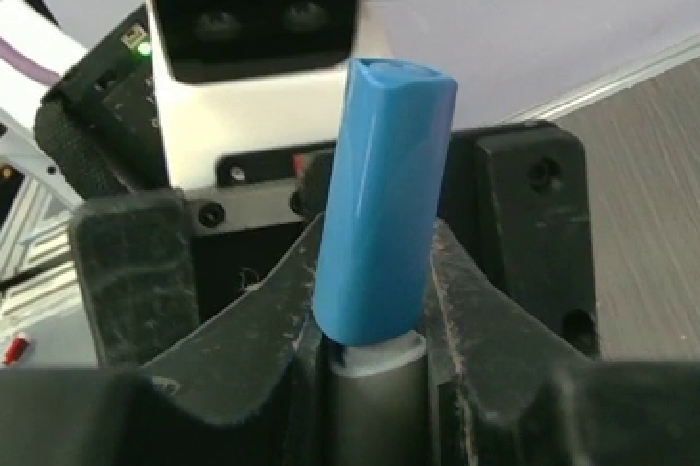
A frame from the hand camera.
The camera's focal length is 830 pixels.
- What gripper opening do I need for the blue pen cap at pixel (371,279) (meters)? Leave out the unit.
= 0.013
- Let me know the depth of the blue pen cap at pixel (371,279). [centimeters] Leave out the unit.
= 9.3
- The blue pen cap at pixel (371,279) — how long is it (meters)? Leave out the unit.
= 0.032
